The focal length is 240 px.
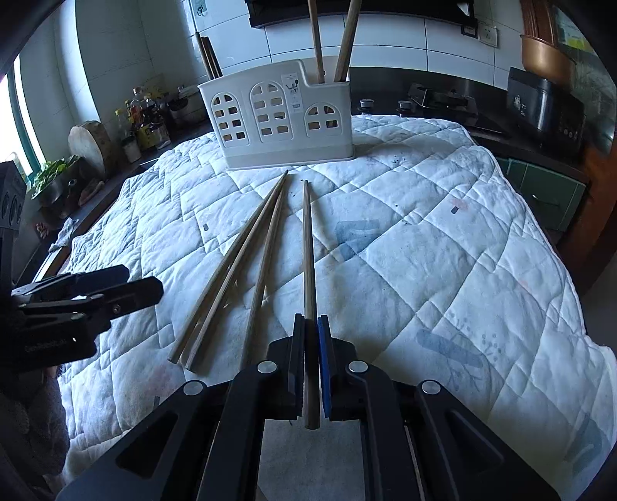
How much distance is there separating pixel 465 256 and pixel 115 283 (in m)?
0.295

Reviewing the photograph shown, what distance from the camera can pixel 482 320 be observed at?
12.2 cm

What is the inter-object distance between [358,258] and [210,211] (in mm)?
176

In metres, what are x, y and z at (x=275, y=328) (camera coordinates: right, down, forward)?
(-0.021, 0.042, 0.147)

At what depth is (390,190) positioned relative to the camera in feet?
0.752

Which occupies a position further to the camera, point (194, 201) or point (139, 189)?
point (139, 189)

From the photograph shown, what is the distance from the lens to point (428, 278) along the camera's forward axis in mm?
153

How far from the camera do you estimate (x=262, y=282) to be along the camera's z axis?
0.169m

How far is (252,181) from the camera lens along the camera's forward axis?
0.284 meters

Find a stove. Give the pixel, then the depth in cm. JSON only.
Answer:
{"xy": [443, 100], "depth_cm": 51.7}

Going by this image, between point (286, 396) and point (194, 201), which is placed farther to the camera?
point (194, 201)

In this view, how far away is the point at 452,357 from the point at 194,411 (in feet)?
0.436

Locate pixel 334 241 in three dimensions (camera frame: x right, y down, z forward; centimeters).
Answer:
(2.2, -1.7, 19.0)

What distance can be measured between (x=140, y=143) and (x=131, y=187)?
20.72 inches

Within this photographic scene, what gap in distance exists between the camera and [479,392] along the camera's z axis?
9.4cm

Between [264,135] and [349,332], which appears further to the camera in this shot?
[264,135]

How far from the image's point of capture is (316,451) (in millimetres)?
93

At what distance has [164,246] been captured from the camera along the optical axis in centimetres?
22.4

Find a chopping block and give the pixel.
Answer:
(91, 145)
